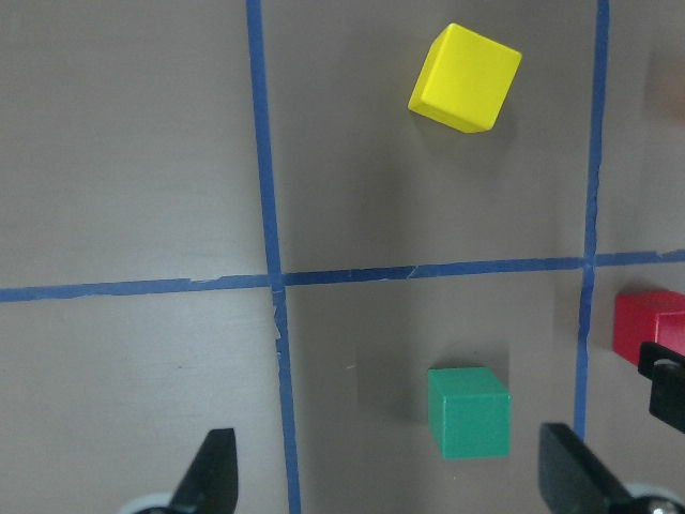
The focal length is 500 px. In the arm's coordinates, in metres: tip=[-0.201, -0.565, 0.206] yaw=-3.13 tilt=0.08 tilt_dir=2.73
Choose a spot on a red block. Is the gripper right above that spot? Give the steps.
Red block: pixel (648, 316)
Where the gripper would land: (343, 293)
Gap right in the image: about 0.216 m
Gap up in the image: about -0.018 m
Image right, in the arm's axes = (cos(yaw), sin(yaw)) = (cos(-3.13), sin(-3.13)) = (-1.000, -0.012)
Image up, in the arm's axes = (-sin(yaw), cos(yaw)) = (0.012, -1.000)
Move = gap right * image right + gap up * image up = 0.216 * (-1.000, -0.012) + (-0.018) * (0.012, -1.000) = (-0.216, 0.015) m
New position = tip + move = (-0.201, -0.565) + (-0.216, 0.015) = (-0.417, -0.550) m
Length of the move = sqrt((-0.216)^2 + 0.015^2) = 0.217 m
Lined up (within 0.02 m)? 0.217 >= 0.02, so no
